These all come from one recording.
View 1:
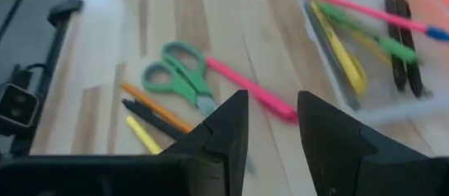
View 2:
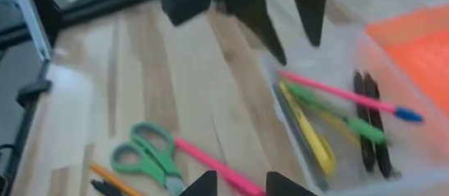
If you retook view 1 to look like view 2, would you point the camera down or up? Up
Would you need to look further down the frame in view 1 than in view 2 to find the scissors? No
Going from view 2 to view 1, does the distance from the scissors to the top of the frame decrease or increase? Decrease
